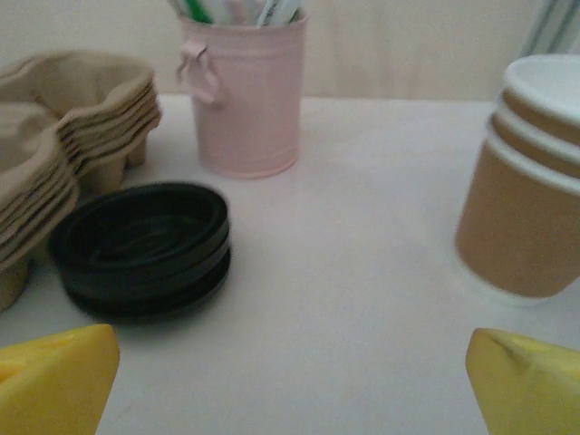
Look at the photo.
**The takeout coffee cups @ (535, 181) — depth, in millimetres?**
155

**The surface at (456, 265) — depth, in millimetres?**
229

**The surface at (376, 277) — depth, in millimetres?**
221

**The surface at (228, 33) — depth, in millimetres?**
222

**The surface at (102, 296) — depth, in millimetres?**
158

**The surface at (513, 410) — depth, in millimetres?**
77

